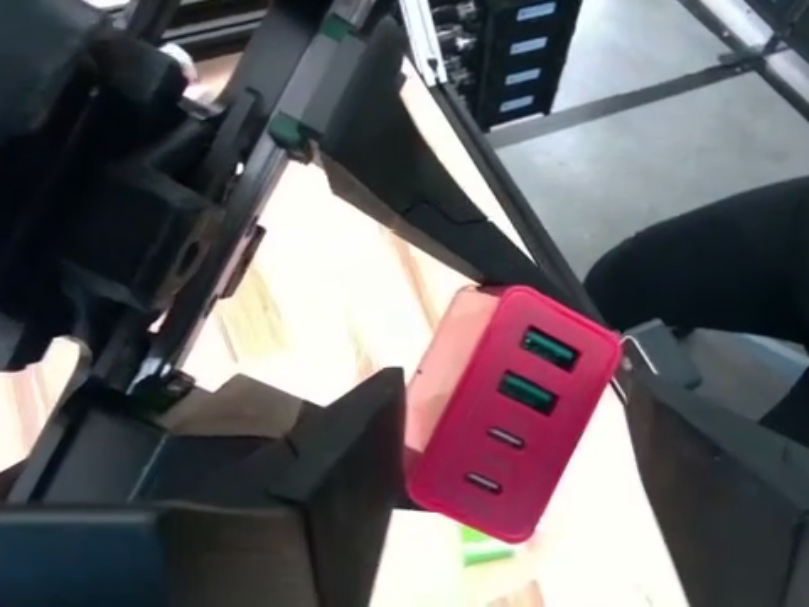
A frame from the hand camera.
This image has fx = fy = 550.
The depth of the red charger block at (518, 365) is 10.5 centimeters.
